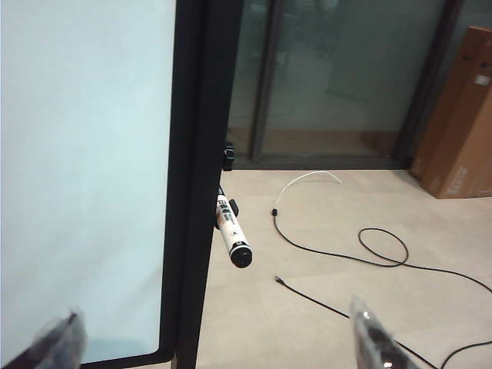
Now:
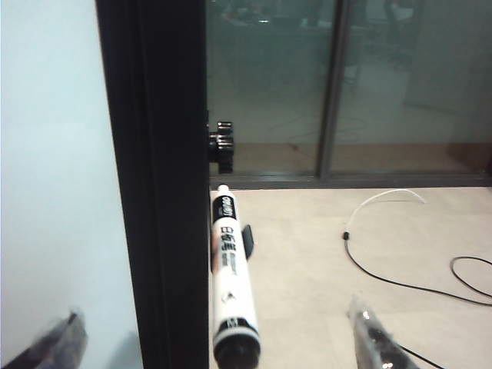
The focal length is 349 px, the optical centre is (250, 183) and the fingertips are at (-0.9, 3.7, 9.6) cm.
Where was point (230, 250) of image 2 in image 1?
[227, 212]
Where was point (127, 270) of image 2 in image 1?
[163, 227]
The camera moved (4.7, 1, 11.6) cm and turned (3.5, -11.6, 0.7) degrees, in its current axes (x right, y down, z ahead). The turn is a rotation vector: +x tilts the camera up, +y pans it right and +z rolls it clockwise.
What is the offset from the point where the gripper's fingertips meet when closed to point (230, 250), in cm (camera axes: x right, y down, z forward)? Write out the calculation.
Match in image 1: (227, 212)
Lens distortion: small
With the camera's turn undone = (227, 212) rotated by (-3.5, 11.6, -0.7) degrees = (299, 234)
Shift in x = 299 - 230 = 69 px
Pixels from centre = 299 - 250 = 49 px
Depth = (focal length * move right - pixels from centre * move ahead) / shift = (349 * 4.7 - 49 * 11.6) / 69 = (1640.3 - 568.4) / 69 = 1071.9 / 69 = 15.5 cm
Right of the camera = (x - centre x) * depth / focal length = (230 - 250) * 15.5 / 349 = -0.9 cm
Down from the camera = (y - centre y) * depth / focal length = (250 - 183) * 15.5 / 349 = 3.0 cm
From the fingertips = (right, down, depth) - fingertips = (-0.9, 3.0, 15.5) - (-0.9, 3.7, 9.6) = (0.0, -0.7, 5.9) cm
Between the fingers? no
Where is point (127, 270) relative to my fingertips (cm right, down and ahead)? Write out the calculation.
Match in image 1: (163, 227)
Lens distortion: small
With the camera's turn undone = (163, 227) rotated by (-3.5, 11.6, -0.7) degrees = (236, 248)
Shift in x = 236 - 127 = 109 px
Pixels from centre = 236 - 250 = -14 px
Depth = (focal length * move right - pixels from centre * move ahead) / shift = (349 * 4.7 - (-14) * 11.6) / 109 = (1640.3 - (-162.4)) / 109 = 1802.7 / 109 = 16.5 cm
Right of the camera = (x - centre x) * depth / focal length = (127 - 250) * 16.5 / 349 = -5.8 cm
Down from the camera = (y - centre y) * depth / focal length = (270 - 183) * 16.5 / 349 = 4.1 cm
From the fingertips = (right, down, depth) - fingertips = (-5.8, 4.1, 16.5) - (-0.9, 3.7, 9.6) = (-4.9, 0.4, 6.9) cm
Between the fingers? no
